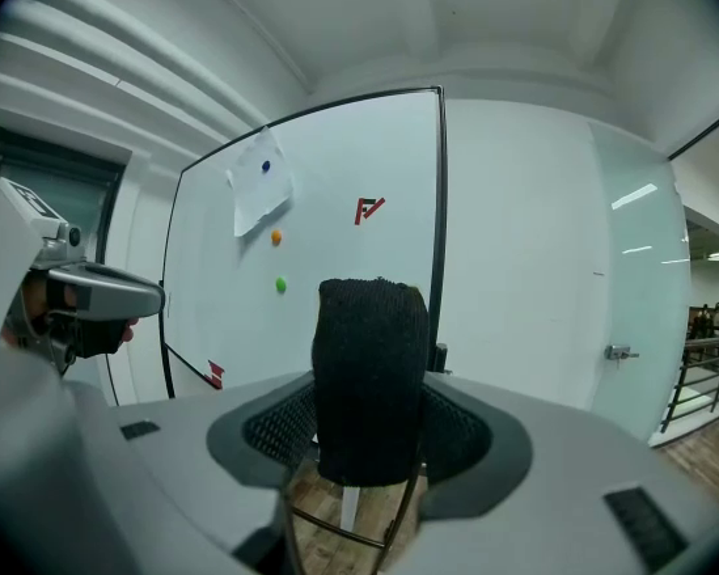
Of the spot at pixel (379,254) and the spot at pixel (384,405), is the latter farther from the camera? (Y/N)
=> N
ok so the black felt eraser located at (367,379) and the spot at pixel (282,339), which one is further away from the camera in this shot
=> the spot at pixel (282,339)
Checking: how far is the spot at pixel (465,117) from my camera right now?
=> 0.924 metres
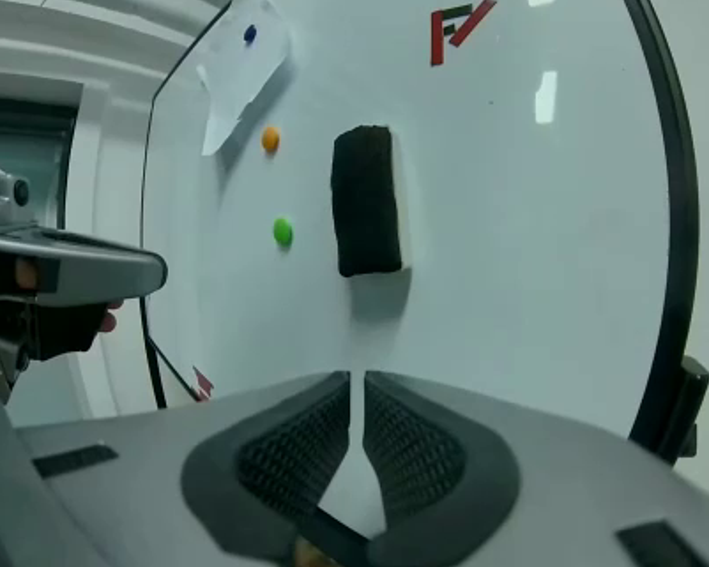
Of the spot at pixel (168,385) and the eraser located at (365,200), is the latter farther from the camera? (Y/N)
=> N
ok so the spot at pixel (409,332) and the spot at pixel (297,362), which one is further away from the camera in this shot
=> the spot at pixel (297,362)
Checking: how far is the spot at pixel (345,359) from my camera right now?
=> 0.262 metres
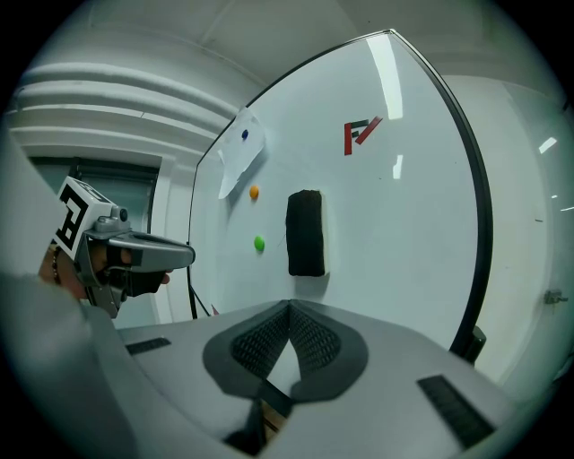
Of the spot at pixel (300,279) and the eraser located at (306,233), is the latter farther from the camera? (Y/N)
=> N
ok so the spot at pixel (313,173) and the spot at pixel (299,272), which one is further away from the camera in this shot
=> the spot at pixel (313,173)
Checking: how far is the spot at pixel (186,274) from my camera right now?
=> 0.870 metres
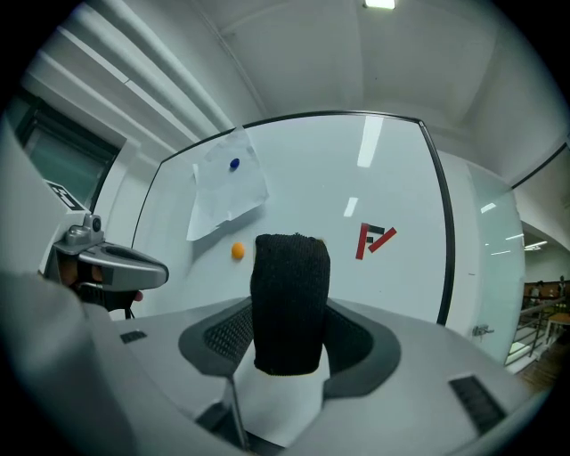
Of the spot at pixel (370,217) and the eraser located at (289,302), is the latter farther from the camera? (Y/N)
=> N
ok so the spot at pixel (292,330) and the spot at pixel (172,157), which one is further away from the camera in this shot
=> the spot at pixel (172,157)
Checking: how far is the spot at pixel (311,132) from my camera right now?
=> 0.276 metres
